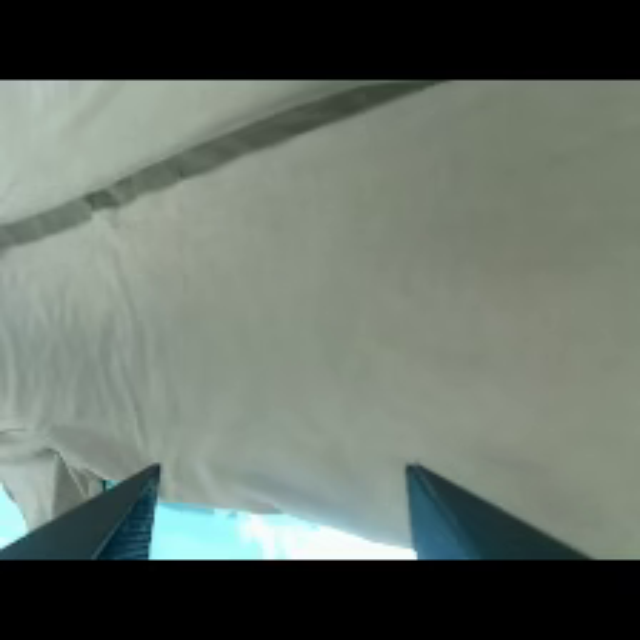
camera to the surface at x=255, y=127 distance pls 29.2cm
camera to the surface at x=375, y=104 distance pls 24.6cm
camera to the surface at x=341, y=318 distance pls 28.8cm
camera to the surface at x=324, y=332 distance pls 29.7cm
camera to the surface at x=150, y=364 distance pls 40.6cm
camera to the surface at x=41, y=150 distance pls 42.7cm
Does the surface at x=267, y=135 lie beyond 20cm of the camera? Yes
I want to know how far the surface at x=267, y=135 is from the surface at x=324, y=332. 9.1cm
